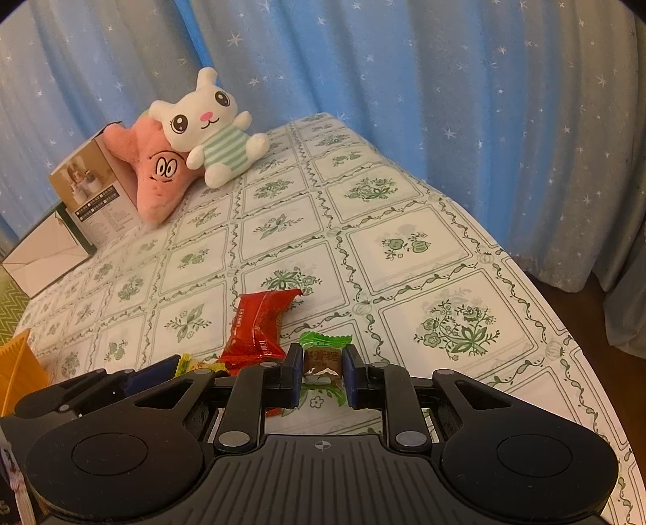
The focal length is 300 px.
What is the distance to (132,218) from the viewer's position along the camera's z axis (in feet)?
1.481

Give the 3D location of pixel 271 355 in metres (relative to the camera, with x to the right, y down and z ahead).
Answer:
(-0.032, 0.048, 0.187)

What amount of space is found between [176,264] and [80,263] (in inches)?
13.02

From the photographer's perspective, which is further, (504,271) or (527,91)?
(527,91)

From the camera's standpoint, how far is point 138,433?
5.2cm

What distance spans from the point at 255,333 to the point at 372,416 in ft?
0.295

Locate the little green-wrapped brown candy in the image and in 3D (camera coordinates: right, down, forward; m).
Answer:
(323,358), at (0.001, 0.034, 0.127)

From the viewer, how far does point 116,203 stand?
1.391 feet

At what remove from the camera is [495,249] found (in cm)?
20.6

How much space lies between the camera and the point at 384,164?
12.86 inches

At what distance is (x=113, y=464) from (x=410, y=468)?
0.192ft

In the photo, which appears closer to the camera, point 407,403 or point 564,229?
point 407,403

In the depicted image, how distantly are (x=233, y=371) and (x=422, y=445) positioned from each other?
0.155 m

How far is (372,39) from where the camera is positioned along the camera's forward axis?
47.4cm

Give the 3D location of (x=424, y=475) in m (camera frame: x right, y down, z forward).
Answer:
(0.019, 0.037, 0.045)

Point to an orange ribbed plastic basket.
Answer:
(18, 364)

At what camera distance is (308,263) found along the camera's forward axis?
25.6cm

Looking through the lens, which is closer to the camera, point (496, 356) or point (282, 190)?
point (496, 356)

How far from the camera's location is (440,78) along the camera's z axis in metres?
0.511
